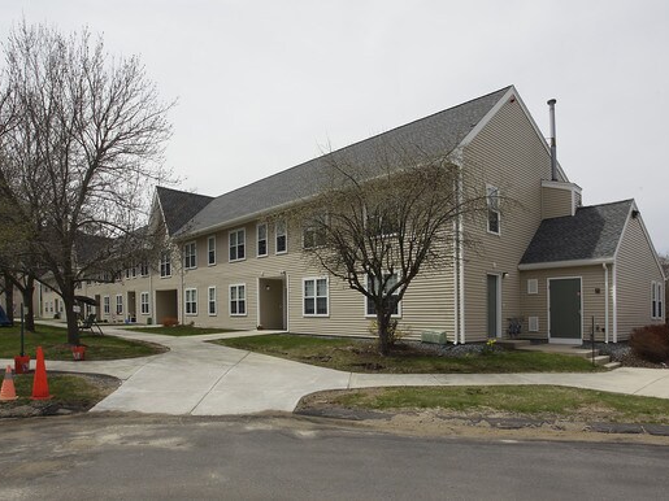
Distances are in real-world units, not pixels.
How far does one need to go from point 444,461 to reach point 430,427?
1.92 meters

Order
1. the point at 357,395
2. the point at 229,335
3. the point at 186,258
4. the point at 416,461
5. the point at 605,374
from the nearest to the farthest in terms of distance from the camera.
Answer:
1. the point at 416,461
2. the point at 357,395
3. the point at 605,374
4. the point at 229,335
5. the point at 186,258

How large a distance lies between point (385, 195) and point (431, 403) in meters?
5.89

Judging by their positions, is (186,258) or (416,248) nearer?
(416,248)

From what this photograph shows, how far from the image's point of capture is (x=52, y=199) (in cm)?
1701

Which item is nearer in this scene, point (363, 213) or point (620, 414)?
point (620, 414)

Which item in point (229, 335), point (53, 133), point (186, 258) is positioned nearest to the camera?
point (53, 133)

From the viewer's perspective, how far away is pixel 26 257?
16.8 metres

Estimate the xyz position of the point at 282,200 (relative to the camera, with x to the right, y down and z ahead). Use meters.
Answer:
(-2.26, -2.19, 23.67)

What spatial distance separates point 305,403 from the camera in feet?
32.2

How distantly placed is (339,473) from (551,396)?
5.93 m

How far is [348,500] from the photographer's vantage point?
492cm

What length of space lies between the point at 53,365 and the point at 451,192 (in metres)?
11.3

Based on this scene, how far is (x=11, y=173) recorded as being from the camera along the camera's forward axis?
54.0 ft

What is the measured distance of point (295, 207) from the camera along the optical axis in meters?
15.9

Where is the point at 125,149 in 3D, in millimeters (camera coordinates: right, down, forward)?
(-6917, -3340, 18180)

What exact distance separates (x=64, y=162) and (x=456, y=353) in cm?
1342

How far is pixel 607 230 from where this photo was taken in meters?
18.4

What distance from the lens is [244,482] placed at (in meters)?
5.45

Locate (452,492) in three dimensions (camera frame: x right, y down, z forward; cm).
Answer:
(114, 232, 510)

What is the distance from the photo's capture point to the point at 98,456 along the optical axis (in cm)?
652

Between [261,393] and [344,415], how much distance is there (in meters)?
2.43

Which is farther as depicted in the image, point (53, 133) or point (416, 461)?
point (53, 133)
